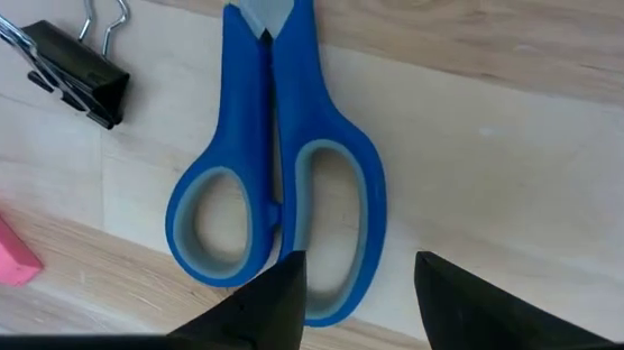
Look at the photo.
Q: Checking alignment with the clip at pixel column 74, row 71: does the arm go left or right?
A: left
Q: Is the target, the eraser at pixel column 11, row 264, left or right of where the fingers are?
A: left
Q: How far forward must the end effector still travel before its fingertips draw even with the eraser at pixel column 11, row 264? Roughly is fine.
A: 4 cm
